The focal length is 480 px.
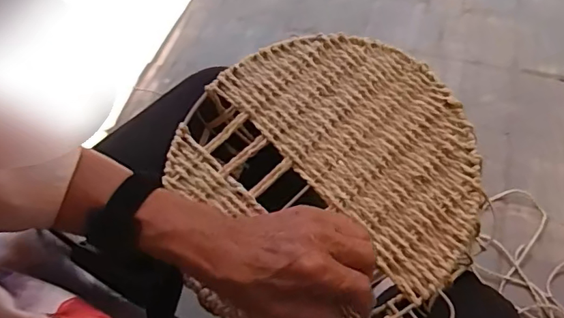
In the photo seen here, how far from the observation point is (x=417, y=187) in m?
0.41

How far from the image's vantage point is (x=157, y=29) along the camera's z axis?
227.4cm

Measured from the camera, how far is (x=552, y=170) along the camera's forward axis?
0.98 metres

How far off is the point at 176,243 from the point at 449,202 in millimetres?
221

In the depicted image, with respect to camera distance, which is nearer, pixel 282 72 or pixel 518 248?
pixel 282 72

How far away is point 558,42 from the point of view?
3.860 feet

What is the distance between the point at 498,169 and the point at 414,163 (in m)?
0.67

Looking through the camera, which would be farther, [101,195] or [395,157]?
[395,157]

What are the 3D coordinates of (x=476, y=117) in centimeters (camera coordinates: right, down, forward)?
(45.4, -9.8, 105.4)

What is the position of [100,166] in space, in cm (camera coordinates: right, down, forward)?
(-12.8, 0.4, 37.2)

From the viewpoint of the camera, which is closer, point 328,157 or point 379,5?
point 328,157

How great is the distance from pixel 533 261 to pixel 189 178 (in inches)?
28.59

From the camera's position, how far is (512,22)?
1.24m

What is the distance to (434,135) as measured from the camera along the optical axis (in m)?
0.42

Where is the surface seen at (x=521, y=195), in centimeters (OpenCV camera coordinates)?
(50.9, 7.8, 95.4)

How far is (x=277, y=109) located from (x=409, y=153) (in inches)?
5.25

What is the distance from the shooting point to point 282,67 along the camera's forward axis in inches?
18.94

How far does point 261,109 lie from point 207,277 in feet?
0.58

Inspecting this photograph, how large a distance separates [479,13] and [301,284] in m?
1.20

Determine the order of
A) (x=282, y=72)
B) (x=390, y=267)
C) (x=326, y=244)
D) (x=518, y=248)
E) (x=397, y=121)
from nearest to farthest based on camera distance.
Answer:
1. (x=326, y=244)
2. (x=390, y=267)
3. (x=397, y=121)
4. (x=282, y=72)
5. (x=518, y=248)

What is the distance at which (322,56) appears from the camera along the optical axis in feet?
1.56

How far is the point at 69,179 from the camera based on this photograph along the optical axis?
1.164ft

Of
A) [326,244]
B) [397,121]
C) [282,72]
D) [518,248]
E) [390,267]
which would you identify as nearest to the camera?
[326,244]
